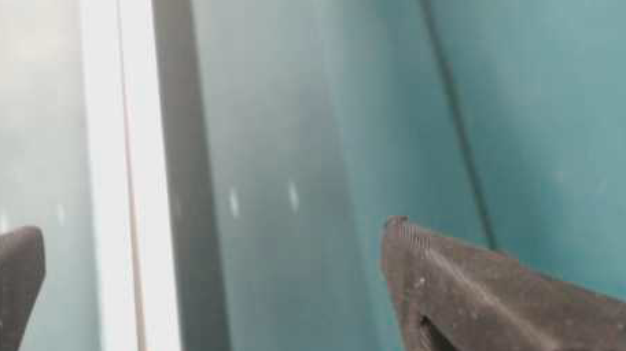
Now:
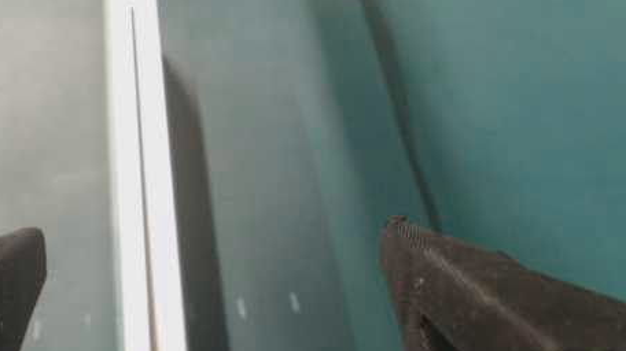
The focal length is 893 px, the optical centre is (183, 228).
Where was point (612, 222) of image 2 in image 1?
out of view
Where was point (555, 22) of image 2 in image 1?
out of view
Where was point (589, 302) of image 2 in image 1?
on the gripper
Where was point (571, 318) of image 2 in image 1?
on the gripper
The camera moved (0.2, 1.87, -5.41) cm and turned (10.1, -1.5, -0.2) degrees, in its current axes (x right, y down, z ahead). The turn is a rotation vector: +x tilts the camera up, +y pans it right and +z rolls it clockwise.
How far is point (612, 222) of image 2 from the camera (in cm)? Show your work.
Same point in image 1: out of view, so can't triangulate
Depth by eye ≈ 51.4 cm
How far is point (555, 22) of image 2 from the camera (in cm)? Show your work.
Same point in image 1: out of view, so can't triangulate
Depth by eye ≈ 61.9 cm
